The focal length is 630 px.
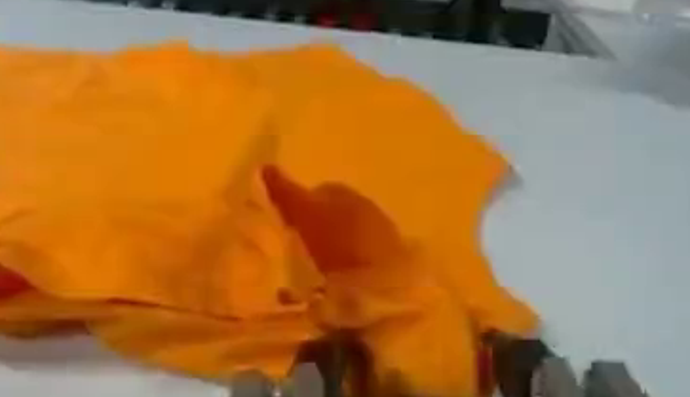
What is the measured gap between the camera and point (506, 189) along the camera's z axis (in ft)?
1.191

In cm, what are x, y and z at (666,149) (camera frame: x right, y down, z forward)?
(23.2, -3.6, 43.4)

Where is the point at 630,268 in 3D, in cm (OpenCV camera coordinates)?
(14.0, 3.4, 29.5)

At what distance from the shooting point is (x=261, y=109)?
1.426ft

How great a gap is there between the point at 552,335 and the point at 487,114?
0.249 m

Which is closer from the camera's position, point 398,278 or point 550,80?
point 398,278

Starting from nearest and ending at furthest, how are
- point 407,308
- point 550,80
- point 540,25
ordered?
point 407,308 < point 550,80 < point 540,25

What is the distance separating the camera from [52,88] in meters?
0.444

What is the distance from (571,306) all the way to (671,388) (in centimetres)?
5.5

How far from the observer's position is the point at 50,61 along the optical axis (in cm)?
48.2

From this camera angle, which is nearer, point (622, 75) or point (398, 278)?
point (398, 278)

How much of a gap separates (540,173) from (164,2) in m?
1.354

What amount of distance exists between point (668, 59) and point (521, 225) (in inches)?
17.59

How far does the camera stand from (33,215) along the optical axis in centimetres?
28.8

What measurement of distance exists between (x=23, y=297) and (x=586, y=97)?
444 millimetres

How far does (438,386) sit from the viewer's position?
20.4 cm

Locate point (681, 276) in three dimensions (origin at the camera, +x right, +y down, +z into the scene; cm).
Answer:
(16.4, 3.8, 29.1)

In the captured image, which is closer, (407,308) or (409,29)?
(407,308)

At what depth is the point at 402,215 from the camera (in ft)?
1.063

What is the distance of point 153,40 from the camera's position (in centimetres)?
57.1

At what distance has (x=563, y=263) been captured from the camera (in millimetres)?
296

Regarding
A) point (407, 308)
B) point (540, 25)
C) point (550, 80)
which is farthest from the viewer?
point (540, 25)

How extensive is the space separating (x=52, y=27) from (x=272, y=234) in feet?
1.347
